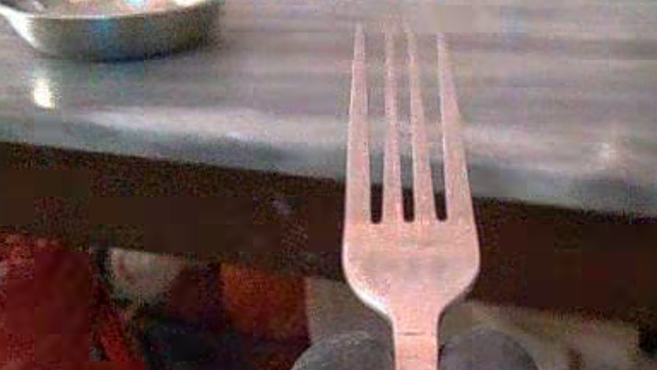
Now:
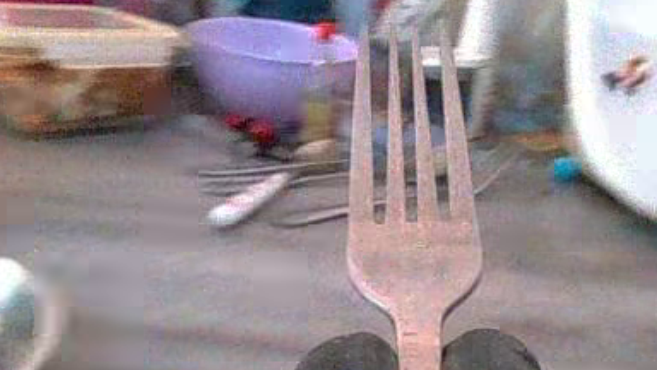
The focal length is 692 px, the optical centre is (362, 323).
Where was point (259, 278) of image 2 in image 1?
out of view
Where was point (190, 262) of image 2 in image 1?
out of view
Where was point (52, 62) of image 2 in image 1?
out of view
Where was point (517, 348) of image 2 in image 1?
on the gripper
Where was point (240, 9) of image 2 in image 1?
out of view
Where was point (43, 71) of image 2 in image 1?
out of view
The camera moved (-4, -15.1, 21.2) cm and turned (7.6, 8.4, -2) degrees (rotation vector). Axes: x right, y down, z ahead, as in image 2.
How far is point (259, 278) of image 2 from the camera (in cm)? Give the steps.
In image 1: out of view, so can't triangulate
Depth: about 30.4 cm
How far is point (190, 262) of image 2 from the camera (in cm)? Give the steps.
In image 1: out of view, so can't triangulate
Depth: about 31.0 cm
